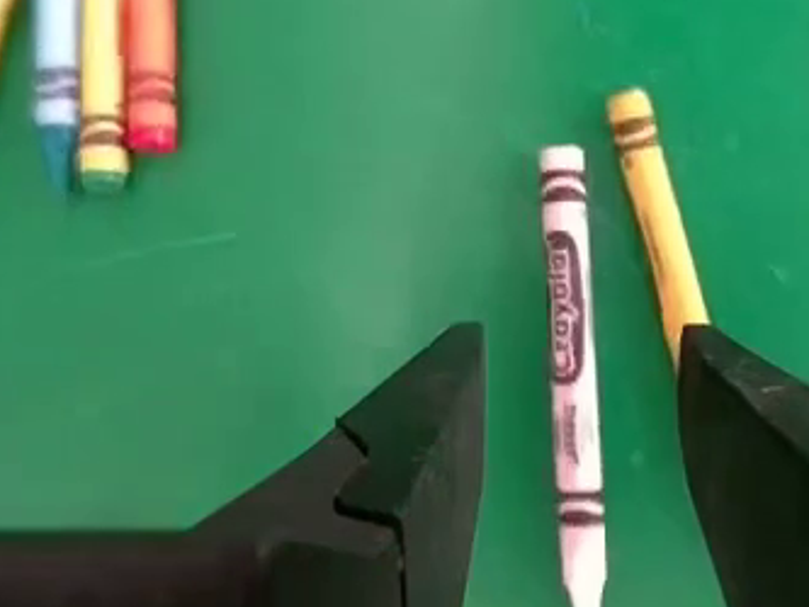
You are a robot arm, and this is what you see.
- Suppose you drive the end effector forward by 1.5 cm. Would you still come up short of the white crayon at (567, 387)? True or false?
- true
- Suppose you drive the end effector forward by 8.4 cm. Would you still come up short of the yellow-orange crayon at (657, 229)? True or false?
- false
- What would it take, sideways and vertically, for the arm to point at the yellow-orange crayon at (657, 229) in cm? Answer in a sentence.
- Slide 1.6 cm right and 0.2 cm up.
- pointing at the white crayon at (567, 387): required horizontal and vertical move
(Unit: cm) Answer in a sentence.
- That's 0.2 cm left and 2.3 cm down.
